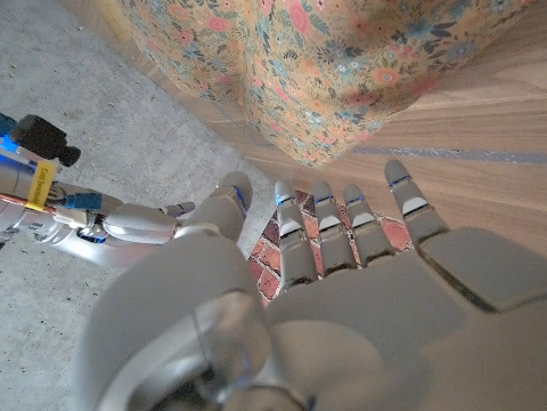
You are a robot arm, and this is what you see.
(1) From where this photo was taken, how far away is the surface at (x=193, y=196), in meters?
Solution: Roughly 0.875 meters.
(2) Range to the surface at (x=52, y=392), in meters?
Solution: The depth is 0.781 meters.
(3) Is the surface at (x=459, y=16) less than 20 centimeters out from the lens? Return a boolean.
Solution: true
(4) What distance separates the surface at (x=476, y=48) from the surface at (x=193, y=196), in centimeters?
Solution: Straight line: 82.5 centimeters.
